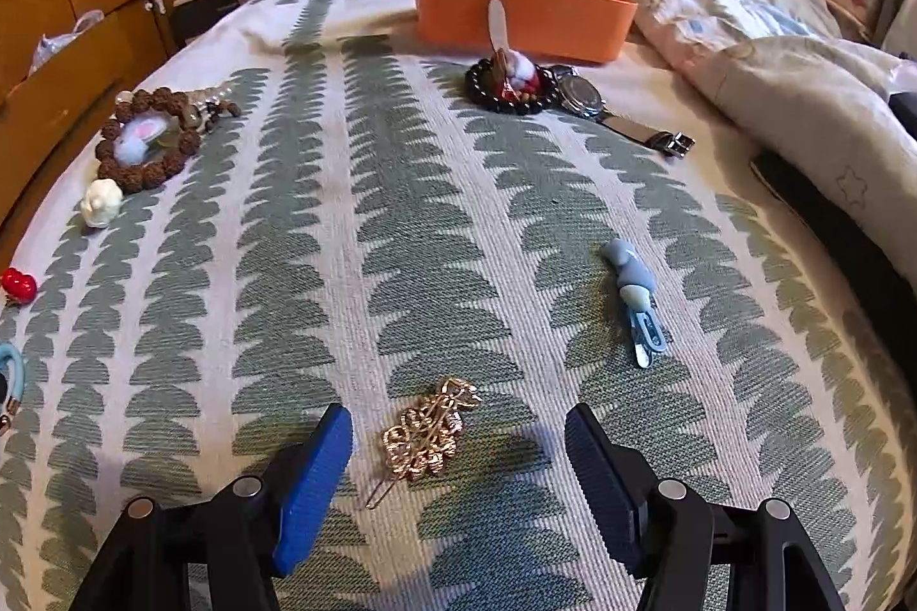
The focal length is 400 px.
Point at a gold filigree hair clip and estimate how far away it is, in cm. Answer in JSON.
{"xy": [431, 440], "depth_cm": 12.5}
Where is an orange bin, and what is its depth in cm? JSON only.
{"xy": [521, 13], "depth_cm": 24.7}
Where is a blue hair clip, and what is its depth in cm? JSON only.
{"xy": [636, 297], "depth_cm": 13.7}
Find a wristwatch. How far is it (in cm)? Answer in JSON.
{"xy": [591, 99], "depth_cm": 23.4}
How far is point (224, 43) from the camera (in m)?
0.36
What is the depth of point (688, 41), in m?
0.27
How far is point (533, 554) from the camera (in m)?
0.11
